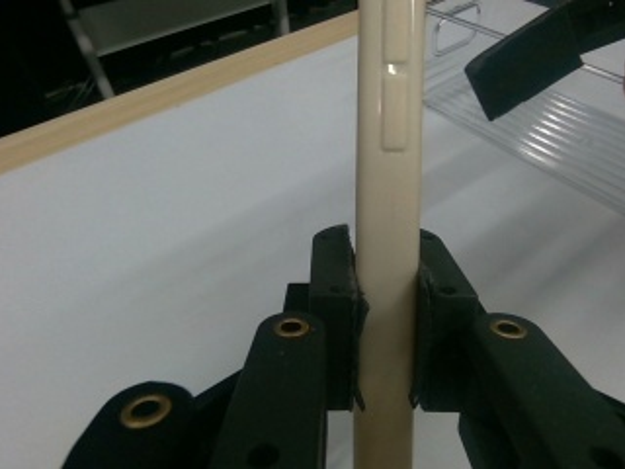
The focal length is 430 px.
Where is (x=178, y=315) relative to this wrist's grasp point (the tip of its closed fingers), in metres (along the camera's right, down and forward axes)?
(-0.085, 0.034, 0.111)

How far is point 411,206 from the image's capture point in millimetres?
84

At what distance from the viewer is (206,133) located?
33.2 cm

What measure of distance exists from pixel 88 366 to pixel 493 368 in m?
0.20

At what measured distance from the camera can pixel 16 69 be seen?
1241 mm

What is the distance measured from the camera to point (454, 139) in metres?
0.30

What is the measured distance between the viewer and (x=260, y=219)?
0.27m

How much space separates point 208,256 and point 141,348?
6.1 cm

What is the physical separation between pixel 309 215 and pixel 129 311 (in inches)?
4.47

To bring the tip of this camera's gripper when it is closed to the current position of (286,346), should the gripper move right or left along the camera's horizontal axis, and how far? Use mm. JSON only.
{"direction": "left", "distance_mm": 20}

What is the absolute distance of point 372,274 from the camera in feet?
0.28

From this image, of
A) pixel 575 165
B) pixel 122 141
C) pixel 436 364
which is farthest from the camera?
pixel 122 141

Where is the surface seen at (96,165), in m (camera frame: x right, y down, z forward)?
(-0.156, -0.050, 0.316)

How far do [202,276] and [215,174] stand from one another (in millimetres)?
87

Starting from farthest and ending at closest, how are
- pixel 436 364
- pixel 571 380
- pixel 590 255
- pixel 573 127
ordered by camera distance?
pixel 573 127 > pixel 590 255 > pixel 436 364 > pixel 571 380

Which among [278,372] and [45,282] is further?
[45,282]

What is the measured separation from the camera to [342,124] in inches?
12.88

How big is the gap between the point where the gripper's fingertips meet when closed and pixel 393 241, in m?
0.03

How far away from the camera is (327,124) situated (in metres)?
0.33

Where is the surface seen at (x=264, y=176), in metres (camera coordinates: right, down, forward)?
(-0.032, -0.039, 0.293)

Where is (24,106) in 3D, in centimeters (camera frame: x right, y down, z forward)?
(-84.5, -37.7, 128.7)

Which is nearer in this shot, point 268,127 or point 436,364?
point 436,364

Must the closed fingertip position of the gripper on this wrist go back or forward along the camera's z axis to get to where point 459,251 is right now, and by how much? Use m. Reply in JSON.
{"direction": "forward", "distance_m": 0.123}

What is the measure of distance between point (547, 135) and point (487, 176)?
68 mm

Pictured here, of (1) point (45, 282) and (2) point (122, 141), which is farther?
(2) point (122, 141)

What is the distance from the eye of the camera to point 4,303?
0.783 ft

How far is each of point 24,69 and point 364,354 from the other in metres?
1.52
